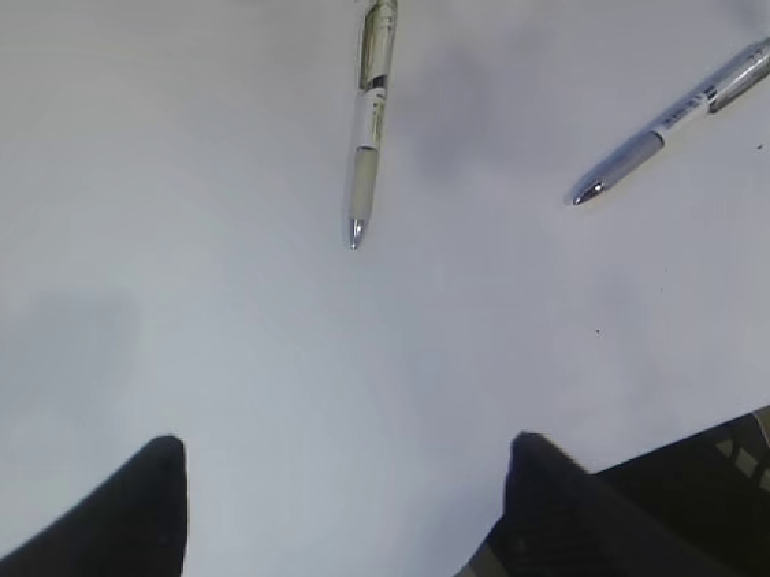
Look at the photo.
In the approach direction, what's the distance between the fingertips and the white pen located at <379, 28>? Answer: 29.4cm
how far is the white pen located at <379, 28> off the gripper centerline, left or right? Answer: right by 2.1cm
